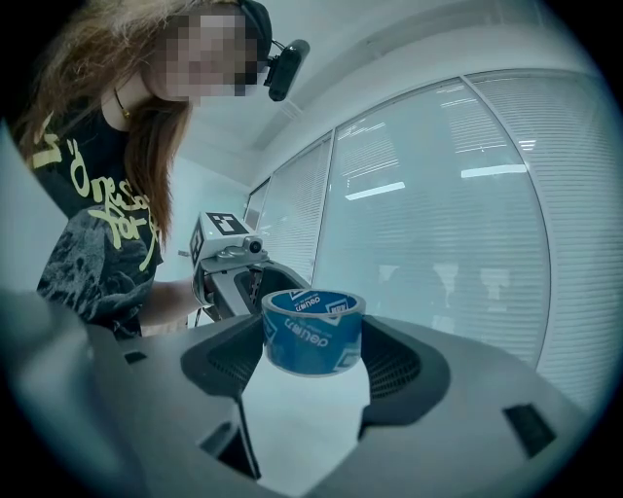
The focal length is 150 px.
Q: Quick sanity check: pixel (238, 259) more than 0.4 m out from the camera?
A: no
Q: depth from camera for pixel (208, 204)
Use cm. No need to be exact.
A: 211 cm
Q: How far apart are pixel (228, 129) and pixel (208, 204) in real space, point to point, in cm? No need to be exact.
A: 153 cm
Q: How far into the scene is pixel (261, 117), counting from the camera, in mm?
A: 1968 mm
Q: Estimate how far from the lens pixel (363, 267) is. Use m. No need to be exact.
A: 0.66 m
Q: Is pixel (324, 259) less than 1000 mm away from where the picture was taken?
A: yes
